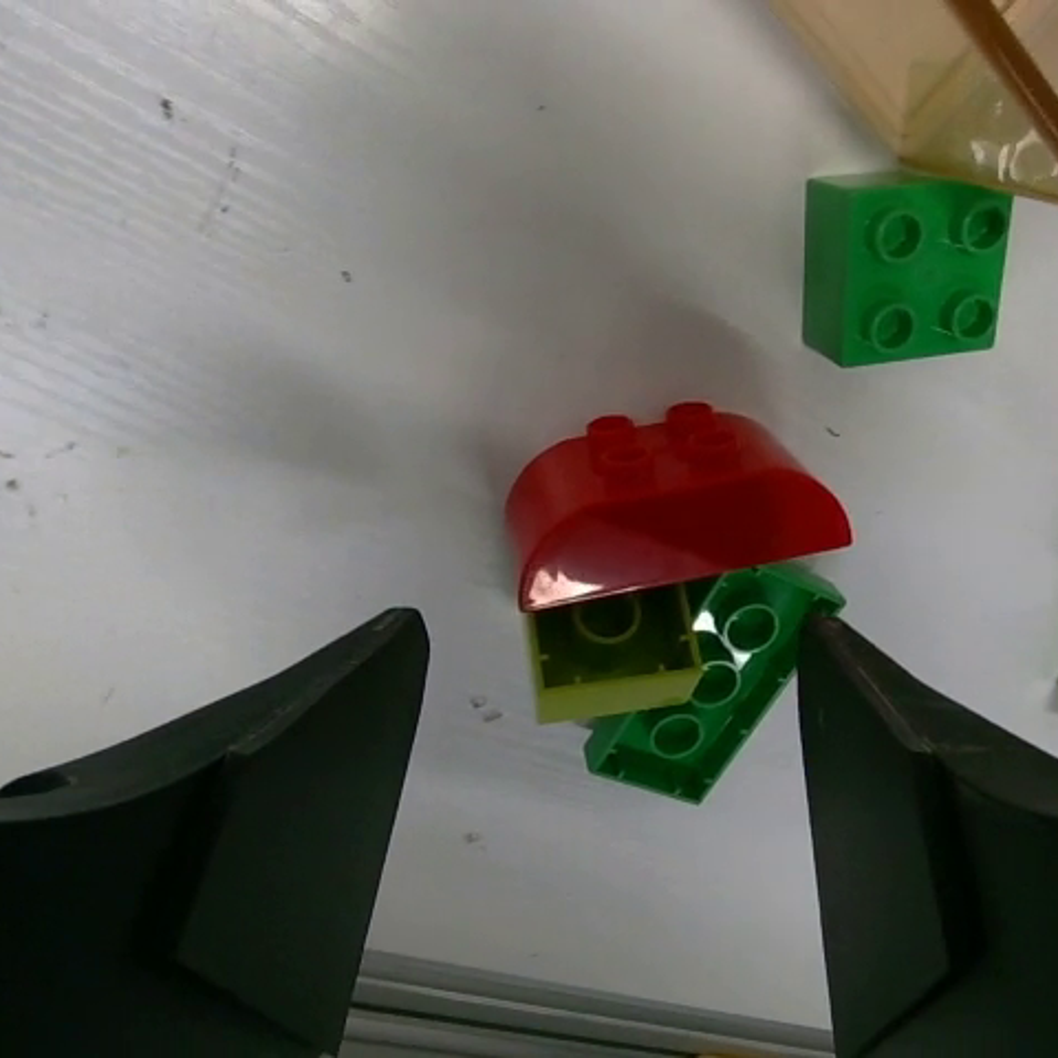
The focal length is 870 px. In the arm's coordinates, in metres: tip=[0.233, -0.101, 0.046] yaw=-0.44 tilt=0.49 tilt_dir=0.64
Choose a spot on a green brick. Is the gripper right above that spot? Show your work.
Green brick: at (611, 655)
Spot straight below the gripper: (585, 613)
Error right in the picture ≈ 0.006 m
Error up in the picture ≈ -0.013 m
Picture right, in the arm's axes = (cos(yaw), sin(yaw)) = (cos(-0.44), sin(-0.44)) = (0.905, -0.426)
Picture up, in the arm's axes = (-sin(yaw), cos(yaw)) = (0.426, 0.905)
Move = error right × picture right + error up × picture up = 0.006 × (0.905, -0.426) + (-0.013) × (0.426, 0.905) = (0.000, -0.014) m
Target = tip + move = (0.233, -0.101) + (0.000, -0.014) = (0.233, -0.115) m
Length of the move = √(0.000² + (-0.014)²) = 0.014 m
Lined up (within 0.02 m)? 0.014 < 0.02, so yes
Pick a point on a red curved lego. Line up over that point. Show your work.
Red curved lego: at (684, 497)
Spot straight below the gripper: (585, 613)
Error right in the picture ≈ 0.018 m
Error up in the picture ≈ 0.021 m
Picture right, in the arm's axes = (cos(yaw), sin(yaw)) = (cos(-0.44), sin(-0.44)) = (0.905, -0.426)
Picture up, in the arm's axes = (-sin(yaw), cos(yaw)) = (0.426, 0.905)
Move = error right × picture right + error up × picture up = 0.018 × (0.905, -0.426) + 0.021 × (0.426, 0.905) = (0.025, 0.011) m
Target = tip + move = (0.233, -0.101) + (0.025, 0.011) = (0.258, -0.090) m
Length of the move = √(0.025² + 0.011²) = 0.027 m
Lined up before moving (within 0.02 m)? 0.027 ≥ 0.02, so no
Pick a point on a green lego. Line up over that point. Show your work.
Green lego: at (904, 252)
Spot straight below the gripper: (585, 613)
Error right in the picture ≈ 0.059 m
Error up in the picture ≈ 0.060 m
Picture right, in the arm's axes = (cos(yaw), sin(yaw)) = (cos(-0.44), sin(-0.44)) = (0.905, -0.426)
Picture up, in the arm's axes = (-sin(yaw), cos(yaw)) = (0.426, 0.905)
Move = error right × picture right + error up × picture up = 0.059 × (0.905, -0.426) + 0.060 × (0.426, 0.905) = (0.079, 0.029) m
Target = tip + move = (0.233, -0.101) + (0.079, 0.029) = (0.312, -0.072) m
Length of the move = √(0.079² + 0.029²) = 0.084 m
Lined up before moving (within 0.02 m)? 0.084 ≥ 0.02, so no
